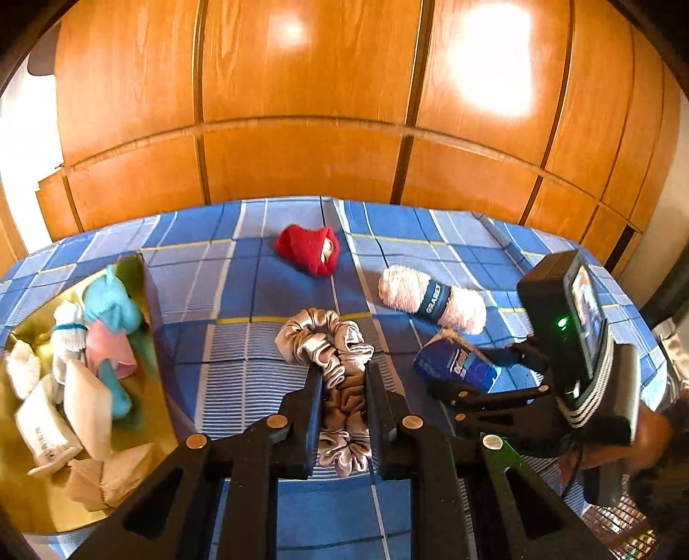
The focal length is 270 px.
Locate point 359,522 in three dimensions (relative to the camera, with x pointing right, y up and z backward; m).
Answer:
(0.012, -0.152, -0.133)

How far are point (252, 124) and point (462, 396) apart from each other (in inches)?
18.95

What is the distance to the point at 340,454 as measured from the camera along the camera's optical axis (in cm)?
10.6

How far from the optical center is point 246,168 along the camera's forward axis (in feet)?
1.36

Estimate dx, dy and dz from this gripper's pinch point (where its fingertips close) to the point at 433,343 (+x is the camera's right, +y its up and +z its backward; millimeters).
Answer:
(80, -3, -91)

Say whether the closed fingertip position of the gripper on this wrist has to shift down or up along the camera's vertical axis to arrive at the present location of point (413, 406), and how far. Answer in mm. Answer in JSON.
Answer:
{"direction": "down", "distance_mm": 52}

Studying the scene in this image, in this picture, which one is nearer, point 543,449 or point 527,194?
point 543,449

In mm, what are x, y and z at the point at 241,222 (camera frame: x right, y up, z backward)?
(-161, 124, -386)

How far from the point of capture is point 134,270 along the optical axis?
0.24 metres

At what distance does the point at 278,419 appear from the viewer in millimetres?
78

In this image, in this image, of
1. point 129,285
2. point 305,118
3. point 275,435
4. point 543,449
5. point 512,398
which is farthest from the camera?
point 305,118

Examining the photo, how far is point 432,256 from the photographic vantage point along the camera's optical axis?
1.222 feet

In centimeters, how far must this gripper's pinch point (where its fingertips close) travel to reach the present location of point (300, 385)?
9.4

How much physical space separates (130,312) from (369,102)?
1.517 ft

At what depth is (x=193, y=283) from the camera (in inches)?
11.05

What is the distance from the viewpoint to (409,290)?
0.26 meters

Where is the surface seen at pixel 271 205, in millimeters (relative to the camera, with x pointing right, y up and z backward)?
(-122, 161, -418)

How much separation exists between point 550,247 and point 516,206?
13.4 cm

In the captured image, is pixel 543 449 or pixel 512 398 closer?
pixel 543 449

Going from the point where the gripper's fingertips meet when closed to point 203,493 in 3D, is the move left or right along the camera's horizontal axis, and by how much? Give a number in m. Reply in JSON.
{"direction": "left", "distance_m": 0.037}

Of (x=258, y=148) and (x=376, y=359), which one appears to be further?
(x=258, y=148)

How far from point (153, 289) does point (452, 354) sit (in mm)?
316

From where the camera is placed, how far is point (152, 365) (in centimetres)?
19.8

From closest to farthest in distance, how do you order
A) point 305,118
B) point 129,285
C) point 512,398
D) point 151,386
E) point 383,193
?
point 512,398
point 151,386
point 129,285
point 305,118
point 383,193

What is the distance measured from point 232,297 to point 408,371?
0.20m

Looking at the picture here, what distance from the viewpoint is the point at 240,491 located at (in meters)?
0.05

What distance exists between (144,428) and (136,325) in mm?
111
